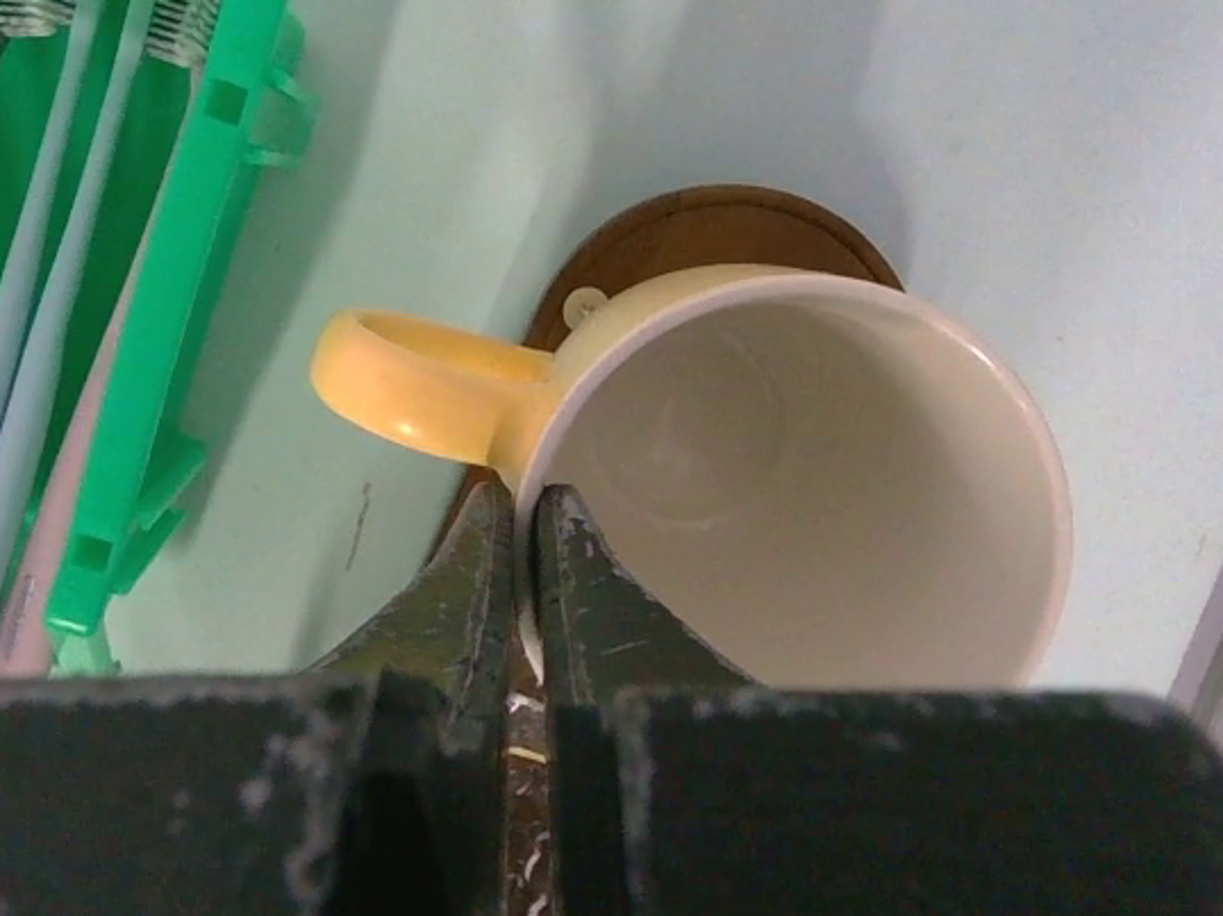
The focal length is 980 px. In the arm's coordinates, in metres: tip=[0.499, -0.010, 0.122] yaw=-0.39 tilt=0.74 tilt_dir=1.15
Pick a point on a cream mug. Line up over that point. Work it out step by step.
Cream mug: at (808, 473)
Going straight down, the gripper lands at: (516, 389)
Error right in the picture ≈ 0.056 m
Error up in the picture ≈ -0.006 m
Picture right, in the arm's axes = (cos(yaw), sin(yaw)) = (cos(-0.39), sin(-0.39)) = (0.925, -0.380)
Picture up, in the arm's axes = (-sin(yaw), cos(yaw)) = (0.380, 0.925)
Move = error right × picture right + error up × picture up = 0.056 × (0.925, -0.380) + (-0.006) × (0.380, 0.925) = (0.050, -0.027) m
Target = tip + move = (0.499, -0.010) + (0.050, -0.027) = (0.549, -0.037) m
Length of the move = √(0.050² + (-0.027)²) = 0.057 m
Lined up to begin with (within 0.02 m)? 0.057 ≥ 0.02, so no
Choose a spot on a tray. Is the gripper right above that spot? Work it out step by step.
Tray: at (719, 221)
Going straight down, the gripper lands at: (516, 389)
Error right in the picture ≈ 0.047 m
Error up in the picture ≈ 0.043 m
Picture right, in the arm's axes = (cos(yaw), sin(yaw)) = (cos(-0.39), sin(-0.39)) = (0.925, -0.380)
Picture up, in the arm's axes = (-sin(yaw), cos(yaw)) = (0.380, 0.925)
Move = error right × picture right + error up × picture up = 0.047 × (0.925, -0.380) + 0.043 × (0.380, 0.925) = (0.060, 0.022) m
Target = tip + move = (0.499, -0.010) + (0.060, 0.022) = (0.559, 0.012) m
Length of the move = √(0.060² + 0.022²) = 0.064 m
Lined up (within 0.02 m)? 0.064 ≥ 0.02, so no
